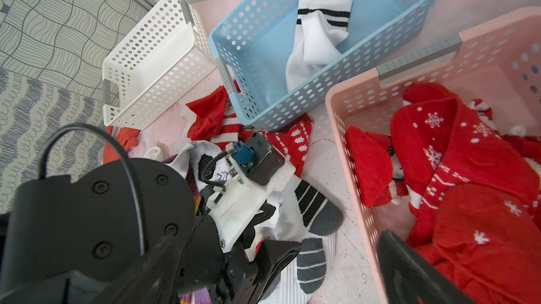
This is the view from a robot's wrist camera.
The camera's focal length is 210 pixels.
wrist-cam TCP alignment to the blue basket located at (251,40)	Left by 0.051 m / up by 0.041 m
TCP approach offset of the blue basket	0.394 m
